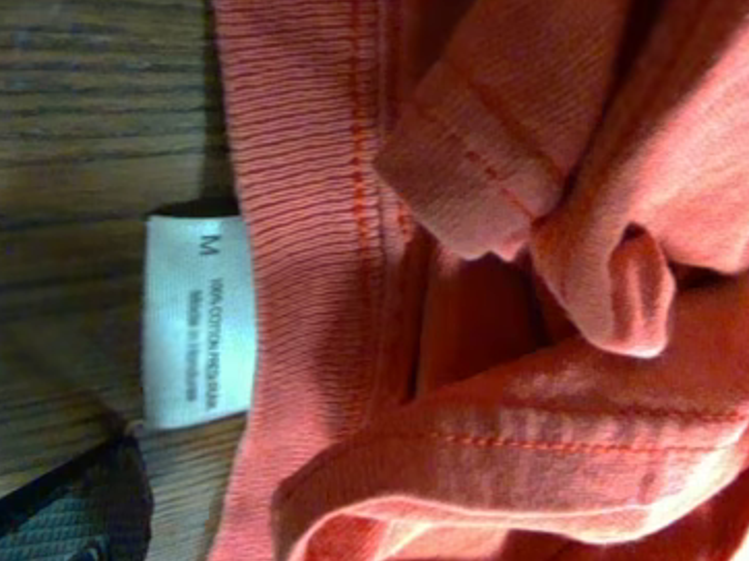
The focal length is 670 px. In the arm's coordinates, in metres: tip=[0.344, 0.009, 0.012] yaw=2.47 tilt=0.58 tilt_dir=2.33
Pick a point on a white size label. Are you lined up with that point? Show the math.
White size label: at (195, 323)
Where the gripper would land: (469, 469)
Offset right in the picture ~ -0.028 m
Offset up in the picture ~ 0.020 m
Picture right, in the arm's axes = (cos(yaw), sin(yaw)) = (cos(2.47), sin(2.47)) = (-0.783, 0.622)
Picture up, in the arm's axes = (-sin(yaw), cos(yaw)) = (-0.622, -0.783)
Move = offset right * picture right + offset up * picture up = -0.028 * (-0.783, 0.622) + 0.020 * (-0.622, -0.783) = (0.009, -0.033) m
New position = tip + move = (0.344, 0.009) + (0.009, -0.033) = (0.353, -0.024) m
Distance to move = sqrt(0.009**2 + (-0.033)**2) = 0.034 m
Lined up (within 0.02 m)? 0.034 >= 0.02, so no
